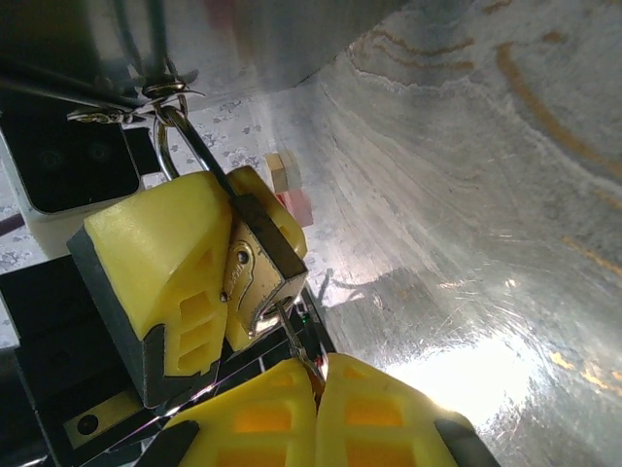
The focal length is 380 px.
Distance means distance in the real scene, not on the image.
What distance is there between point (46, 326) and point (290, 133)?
0.20m

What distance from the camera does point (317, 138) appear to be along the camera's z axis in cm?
19.4

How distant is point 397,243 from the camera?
0.12m

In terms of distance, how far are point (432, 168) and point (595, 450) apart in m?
0.06

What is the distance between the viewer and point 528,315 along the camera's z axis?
6.7 centimetres

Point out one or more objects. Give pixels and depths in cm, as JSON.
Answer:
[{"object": "padlock", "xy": [255, 277], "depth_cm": 9.6}]

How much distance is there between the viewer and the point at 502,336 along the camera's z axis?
7.7 centimetres

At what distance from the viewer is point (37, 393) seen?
0.399ft

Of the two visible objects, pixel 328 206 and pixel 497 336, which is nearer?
pixel 497 336

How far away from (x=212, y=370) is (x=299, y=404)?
0.218 feet

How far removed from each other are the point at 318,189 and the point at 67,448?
0.548 ft

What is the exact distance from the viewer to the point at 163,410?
12.0cm

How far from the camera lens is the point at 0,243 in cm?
64.9

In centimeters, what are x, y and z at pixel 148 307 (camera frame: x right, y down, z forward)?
(-3.9, 1.7, 8.9)

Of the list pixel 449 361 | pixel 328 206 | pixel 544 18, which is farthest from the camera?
pixel 328 206

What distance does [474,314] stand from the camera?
0.09 meters

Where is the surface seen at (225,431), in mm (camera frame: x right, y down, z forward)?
(-14, 32, 61)

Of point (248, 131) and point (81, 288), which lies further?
point (248, 131)
